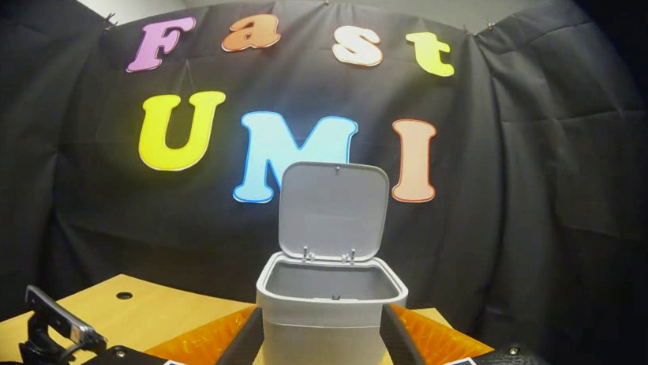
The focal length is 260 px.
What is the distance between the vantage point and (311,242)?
434 mm

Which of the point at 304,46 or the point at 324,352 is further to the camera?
the point at 304,46

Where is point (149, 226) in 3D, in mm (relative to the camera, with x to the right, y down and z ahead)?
(-556, 146, 647)

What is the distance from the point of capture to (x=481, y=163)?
2.599 ft

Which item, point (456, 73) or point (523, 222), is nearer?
point (523, 222)

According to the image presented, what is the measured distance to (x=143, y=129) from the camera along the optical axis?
65.4 cm

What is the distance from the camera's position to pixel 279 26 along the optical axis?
0.753 m

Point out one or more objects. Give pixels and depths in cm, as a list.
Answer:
- bin [323,342]: 24.2 cm

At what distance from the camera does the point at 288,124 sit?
2.375 feet

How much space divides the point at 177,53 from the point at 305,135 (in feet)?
2.010

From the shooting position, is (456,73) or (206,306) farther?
(456,73)

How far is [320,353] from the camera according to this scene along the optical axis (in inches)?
9.54

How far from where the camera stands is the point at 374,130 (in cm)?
75.3

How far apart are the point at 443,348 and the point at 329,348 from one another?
0.736ft

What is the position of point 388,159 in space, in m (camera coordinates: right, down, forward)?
(0.199, -0.080, 0.757)

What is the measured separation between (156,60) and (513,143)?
1.361 m

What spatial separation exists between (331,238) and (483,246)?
2.255ft

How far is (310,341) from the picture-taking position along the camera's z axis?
24.1cm
